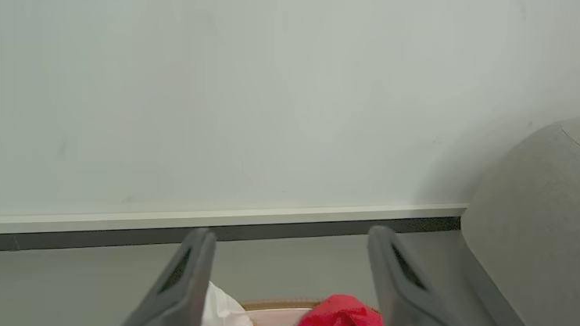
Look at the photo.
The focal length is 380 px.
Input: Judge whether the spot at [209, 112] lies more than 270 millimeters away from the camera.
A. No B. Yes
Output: B
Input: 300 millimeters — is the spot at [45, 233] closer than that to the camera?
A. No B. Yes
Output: A
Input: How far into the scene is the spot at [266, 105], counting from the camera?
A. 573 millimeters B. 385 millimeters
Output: A
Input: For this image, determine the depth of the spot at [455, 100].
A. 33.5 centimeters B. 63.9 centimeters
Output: B
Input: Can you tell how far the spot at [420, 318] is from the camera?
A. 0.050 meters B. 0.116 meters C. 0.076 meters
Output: C
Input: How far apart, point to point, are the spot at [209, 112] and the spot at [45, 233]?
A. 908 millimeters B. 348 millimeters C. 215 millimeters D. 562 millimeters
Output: B
